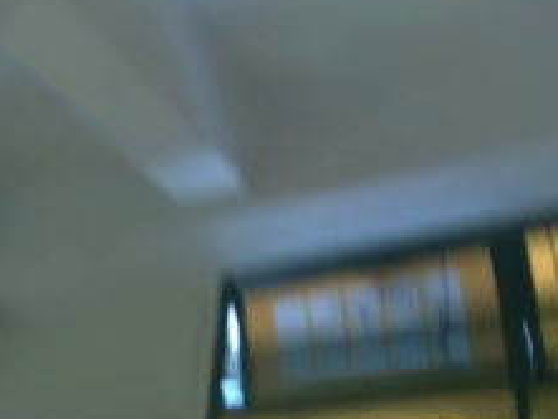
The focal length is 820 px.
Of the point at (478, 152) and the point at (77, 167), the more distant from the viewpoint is the point at (77, 167).
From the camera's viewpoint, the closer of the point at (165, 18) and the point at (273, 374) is the point at (165, 18).
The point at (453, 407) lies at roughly 2.84 m from the camera.
